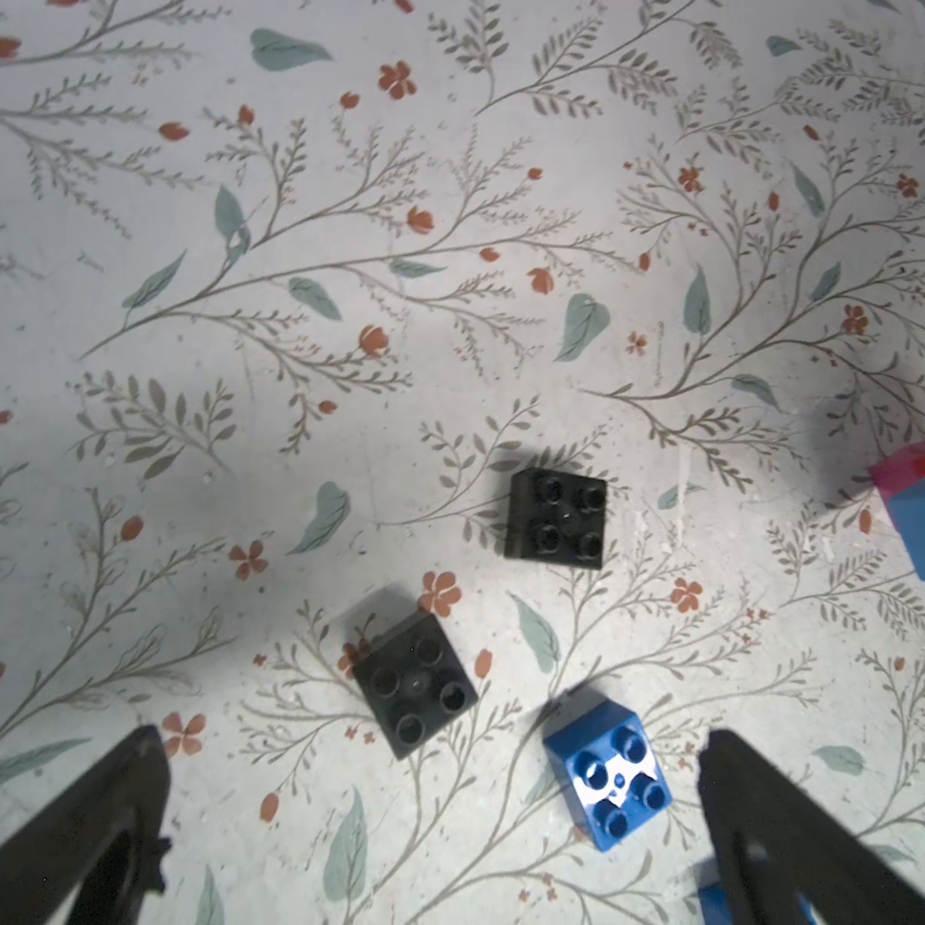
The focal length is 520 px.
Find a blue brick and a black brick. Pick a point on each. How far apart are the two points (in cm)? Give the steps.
Blue brick: pixel (608, 772), depth ≈ 17.3 cm
Black brick: pixel (412, 695), depth ≈ 16.6 cm
Gap across the image ≈ 7.1 cm
Depth gap = 17.3 - 16.6 = 0.7 cm
Distance = √(gap across the image² + depth gap²) = √(7.1² + 0.7²) = 7.1 cm
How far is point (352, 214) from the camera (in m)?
0.207
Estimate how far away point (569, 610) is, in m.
0.202
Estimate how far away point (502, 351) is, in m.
0.213
